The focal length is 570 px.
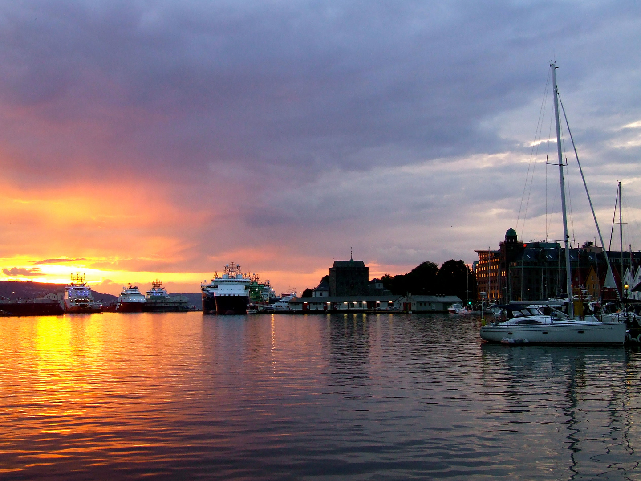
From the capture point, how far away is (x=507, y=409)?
18453 millimetres

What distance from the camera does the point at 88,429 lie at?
16.3m

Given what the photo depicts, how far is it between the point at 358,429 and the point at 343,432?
1.79 feet

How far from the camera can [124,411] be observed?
1880cm

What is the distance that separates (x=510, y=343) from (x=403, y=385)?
20.6m

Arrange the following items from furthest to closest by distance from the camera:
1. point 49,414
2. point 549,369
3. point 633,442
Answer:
point 549,369, point 49,414, point 633,442

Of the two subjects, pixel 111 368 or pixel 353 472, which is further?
pixel 111 368

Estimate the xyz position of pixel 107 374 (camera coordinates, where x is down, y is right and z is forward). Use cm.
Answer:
(675, -1069, 2878)

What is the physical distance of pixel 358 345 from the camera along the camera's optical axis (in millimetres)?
44906

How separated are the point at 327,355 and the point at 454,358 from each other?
26.6 feet

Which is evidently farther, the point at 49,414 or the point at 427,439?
the point at 49,414

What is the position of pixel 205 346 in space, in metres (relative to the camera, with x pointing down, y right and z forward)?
(8.62, -9.38, 46.66)

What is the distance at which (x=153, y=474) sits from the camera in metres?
11.9

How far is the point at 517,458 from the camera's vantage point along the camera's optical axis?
12.8 m

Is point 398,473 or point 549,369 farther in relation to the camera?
point 549,369

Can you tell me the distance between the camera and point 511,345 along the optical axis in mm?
41250

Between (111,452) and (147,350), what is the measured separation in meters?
31.2

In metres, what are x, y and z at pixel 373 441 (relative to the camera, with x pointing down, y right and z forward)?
(5.05, 1.32, 14.38)

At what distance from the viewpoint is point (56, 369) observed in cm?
3170

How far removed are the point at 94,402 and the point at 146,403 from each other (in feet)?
6.82

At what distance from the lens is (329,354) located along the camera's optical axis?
37625mm

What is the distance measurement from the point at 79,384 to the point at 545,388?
19.9 metres

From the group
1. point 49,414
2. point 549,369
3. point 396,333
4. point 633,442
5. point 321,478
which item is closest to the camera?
point 321,478
